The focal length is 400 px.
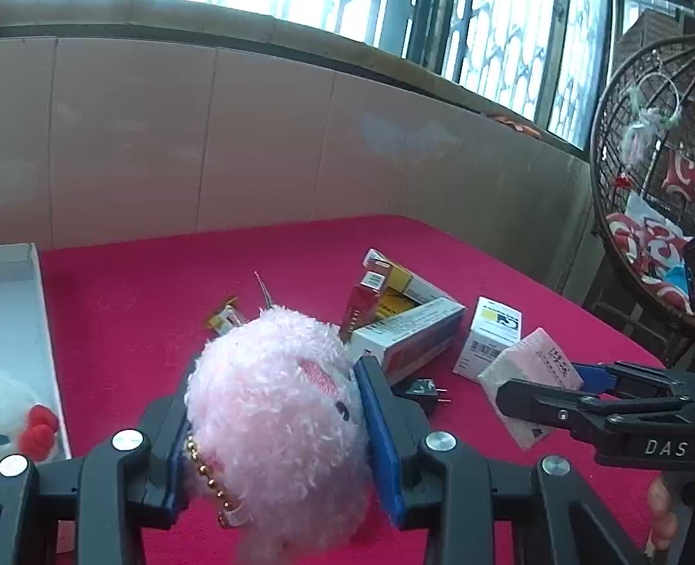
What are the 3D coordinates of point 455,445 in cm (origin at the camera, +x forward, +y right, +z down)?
(8.2, 2.5, 3.6)

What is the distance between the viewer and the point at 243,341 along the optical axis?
0.094 metres

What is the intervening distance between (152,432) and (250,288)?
0.351 meters

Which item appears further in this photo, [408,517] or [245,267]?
[245,267]

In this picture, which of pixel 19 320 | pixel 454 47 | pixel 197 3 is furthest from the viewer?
pixel 454 47

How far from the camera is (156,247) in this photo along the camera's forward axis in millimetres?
445

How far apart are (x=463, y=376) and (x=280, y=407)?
320 mm

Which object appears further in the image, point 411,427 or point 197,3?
point 197,3

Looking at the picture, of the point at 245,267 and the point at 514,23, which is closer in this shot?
the point at 245,267

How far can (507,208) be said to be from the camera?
118.2 centimetres

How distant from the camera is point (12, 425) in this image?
0.146 m

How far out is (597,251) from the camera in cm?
181.9

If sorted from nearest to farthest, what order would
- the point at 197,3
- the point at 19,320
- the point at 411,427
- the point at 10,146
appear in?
the point at 411,427 → the point at 19,320 → the point at 10,146 → the point at 197,3

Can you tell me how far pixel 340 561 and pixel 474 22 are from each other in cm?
131.1

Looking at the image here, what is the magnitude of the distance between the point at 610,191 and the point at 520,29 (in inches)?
26.88

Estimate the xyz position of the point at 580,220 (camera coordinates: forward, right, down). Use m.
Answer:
(1.788, 1.209, -0.293)

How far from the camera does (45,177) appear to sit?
335 millimetres

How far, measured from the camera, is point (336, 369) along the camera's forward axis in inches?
3.90

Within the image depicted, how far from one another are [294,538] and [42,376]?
25.4 cm

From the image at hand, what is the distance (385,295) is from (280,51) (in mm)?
380

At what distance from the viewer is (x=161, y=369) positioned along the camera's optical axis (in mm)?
280

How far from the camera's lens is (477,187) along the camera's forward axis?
3.227ft

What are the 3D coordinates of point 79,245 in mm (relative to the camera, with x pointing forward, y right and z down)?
(398, -317, -41)
